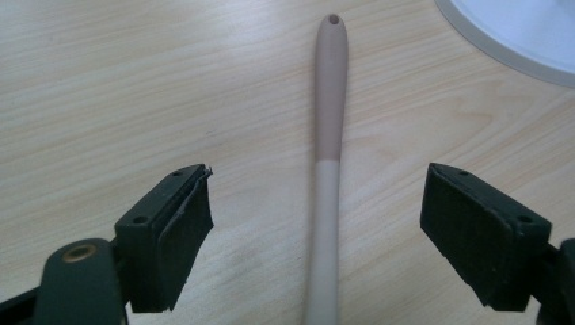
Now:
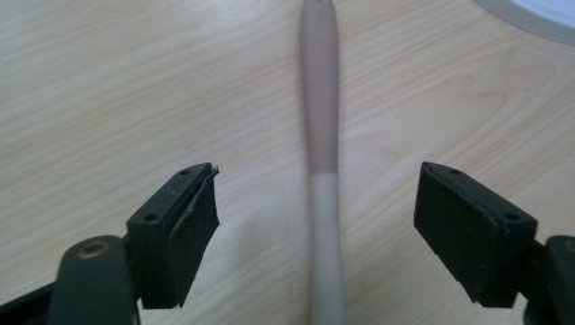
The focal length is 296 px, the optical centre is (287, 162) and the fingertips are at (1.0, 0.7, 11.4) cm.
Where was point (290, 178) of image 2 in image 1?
[297, 165]
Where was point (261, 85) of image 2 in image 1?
[277, 88]
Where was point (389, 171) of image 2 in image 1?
[385, 170]
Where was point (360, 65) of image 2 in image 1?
[364, 80]
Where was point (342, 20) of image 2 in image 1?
[352, 43]
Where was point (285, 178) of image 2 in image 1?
[292, 165]
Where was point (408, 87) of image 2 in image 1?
[406, 102]
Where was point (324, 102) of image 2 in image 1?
[332, 105]
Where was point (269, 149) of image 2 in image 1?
[280, 140]
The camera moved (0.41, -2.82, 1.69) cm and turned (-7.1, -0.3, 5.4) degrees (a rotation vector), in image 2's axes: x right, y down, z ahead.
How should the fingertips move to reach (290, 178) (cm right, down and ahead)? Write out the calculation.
Same point in image 1: (297, 165)
Lens distortion: small
Without the rotation = (297, 165) rotated by (7.1, 0.3, -5.4) degrees = (297, 127)
Shift in y = 127 - 178 = -51 px
Pixels from centre = 127 - 162 = -35 px
Depth = (focal length * move down - pixels from centre * move ahead) / shift = (296 * (-2.82) - (-35) * 1.69) / (-51) = (-834.72 - (-59.15)) / (-51) = -775.57 / (-51) = 15.2 cm
Right of the camera = (x - centre x) * depth / focal length = (290 - 287) * 15.2 / 296 = 0.2 cm
Down from the camera = (y - centre y) * depth / focal length = (178 - 162) * 15.2 / 296 = 0.8 cm
Offset = (right, down, depth) - fingertips = (0.2, 0.8, 15.2) - (1.0, 0.7, 11.4) = (-0.8, 0.1, 3.8) cm
Is that point where the fingertips would close? no
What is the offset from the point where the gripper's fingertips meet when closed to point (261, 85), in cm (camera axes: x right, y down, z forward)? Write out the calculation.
Same point in image 1: (277, 88)
Lens distortion: small
Without the rotation = (277, 88) rotated by (7.1, 0.3, -5.4) degrees = (269, 49)
Shift in y = 49 - 85 = -36 px
Pixels from centre = 49 - 162 = -113 px
Depth = (focal length * move down - pixels from centre * move ahead) / shift = (296 * (-2.82) - (-113) * 1.69) / (-36) = (-834.72 - (-190.97)) / (-36) = -643.75 / (-36) = 17.9 cm
Right of the camera = (x - centre x) * depth / focal length = (261 - 287) * 17.9 / 296 = -1.6 cm
Down from the camera = (y - centre y) * depth / focal length = (85 - 162) * 17.9 / 296 = -4.7 cm
Offset = (right, down, depth) - fingertips = (-1.6, -4.7, 17.9) - (1.0, 0.7, 11.4) = (-2.6, -5.4, 6.5) cm
Is that point where the fingertips would close? no
